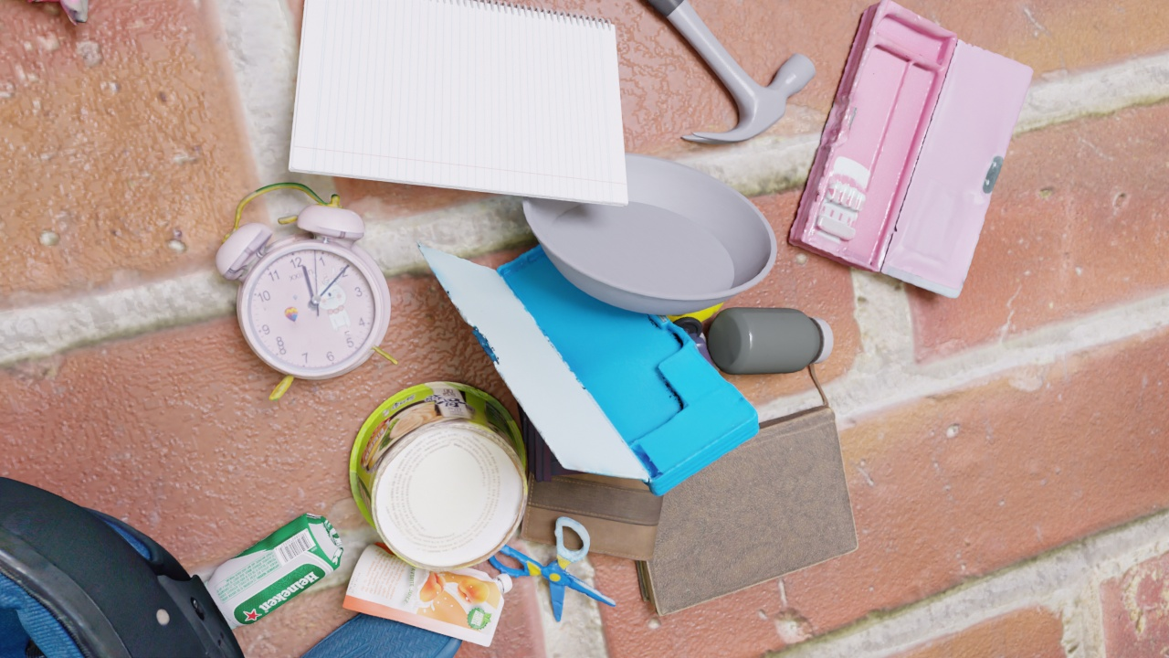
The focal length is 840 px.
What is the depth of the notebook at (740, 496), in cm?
77.7
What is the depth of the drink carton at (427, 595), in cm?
68.2
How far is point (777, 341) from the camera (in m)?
0.719
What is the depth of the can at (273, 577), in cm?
66.7
